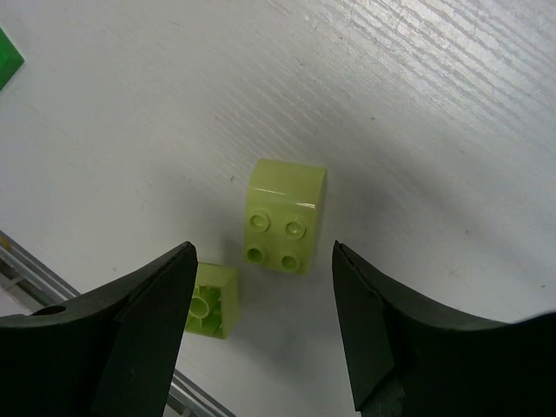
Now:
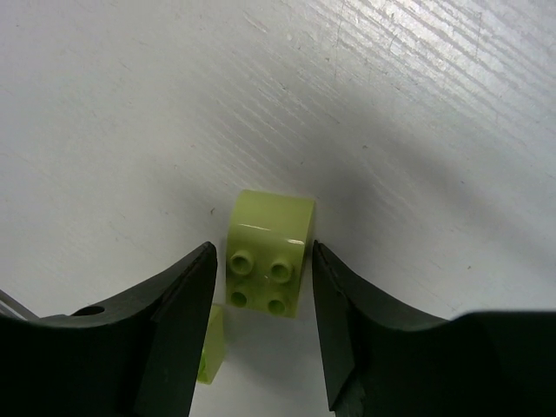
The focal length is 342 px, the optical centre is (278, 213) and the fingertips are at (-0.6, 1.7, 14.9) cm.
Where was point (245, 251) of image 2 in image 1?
[262, 211]
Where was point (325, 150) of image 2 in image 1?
[336, 122]
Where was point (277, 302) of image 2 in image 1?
[290, 259]
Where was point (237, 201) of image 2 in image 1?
[255, 169]
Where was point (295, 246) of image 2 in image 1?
[308, 208]
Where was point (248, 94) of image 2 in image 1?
[268, 70]
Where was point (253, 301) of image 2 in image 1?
[267, 257]
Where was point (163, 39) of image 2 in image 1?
[194, 20]
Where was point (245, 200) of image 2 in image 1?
[262, 168]
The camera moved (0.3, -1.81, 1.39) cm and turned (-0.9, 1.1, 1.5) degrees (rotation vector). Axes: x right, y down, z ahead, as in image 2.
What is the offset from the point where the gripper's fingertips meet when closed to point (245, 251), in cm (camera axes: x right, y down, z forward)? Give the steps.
Same point in image 1: (262, 211)
Lens distortion: small
Without the rotation = (262, 211) rotated by (0.9, -1.1, -1.5) degrees = (255, 206)
Disparity in y = 206 − 251 = -45 px
Pixels from centre = 206 − 213 = -7 px
Depth = (focal length × move down − pixels from centre × move ahead) / disparity = (342 × (-1.81) − (-7) × 1.39) / (-45) = (-619.02 − (-9.73)) / (-45) = -609.29 / (-45) = 13.5 cm
Right of the camera = (x − centre x) × depth / focal length = (245 − 278) × 13.5 / 342 = -1.3 cm
Down from the camera = (y − centre y) × depth / focal length = (251 − 213) × 13.5 / 342 = 1.5 cm
From the fingertips = (right, down, depth) − fingertips = (-1.3, 1.5, 13.5) − (-0.6, 1.7, 14.9) = (-0.7, -0.2, -1.4) cm
Is that point where the fingertips would close? maybe
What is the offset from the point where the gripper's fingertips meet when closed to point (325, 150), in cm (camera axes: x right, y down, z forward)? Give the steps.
Same point in image 1: (336, 122)
Lens distortion: small
Without the rotation = (336, 122) rotated by (0.9, -1.1, -1.5) degrees = (327, 115)
Disparity in y = 115 − 150 = -35 px
Pixels from centre = 115 − 213 = -98 px
Depth = (focal length × move down − pixels from centre × move ahead) / disparity = (342 × (-1.81) − (-98) × 1.39) / (-35) = (-619.02 − (-136.22)) / (-35) = -482.8 / (-35) = 13.8 cm
Right of the camera = (x − centre x) × depth / focal length = (325 − 278) × 13.8 / 342 = 1.9 cm
Down from the camera = (y − centre y) × depth / focal length = (150 − 213) × 13.8 / 342 = -2.5 cm
From the fingertips = (right, down, depth) − fingertips = (1.9, -2.5, 13.8) − (-0.6, 1.7, 14.9) = (2.5, -4.2, -1.1) cm
Is that point where the fingertips would close? no
